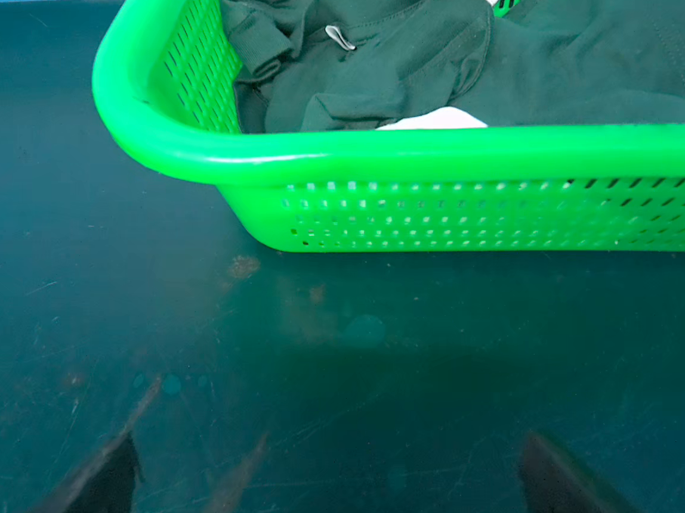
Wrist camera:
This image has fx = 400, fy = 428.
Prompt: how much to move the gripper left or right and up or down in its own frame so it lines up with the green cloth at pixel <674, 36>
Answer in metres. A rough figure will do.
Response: 0.18 right, then 0.08 up

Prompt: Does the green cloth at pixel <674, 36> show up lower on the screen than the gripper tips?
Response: no

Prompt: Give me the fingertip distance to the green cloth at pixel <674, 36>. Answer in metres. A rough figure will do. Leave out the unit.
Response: 0.25

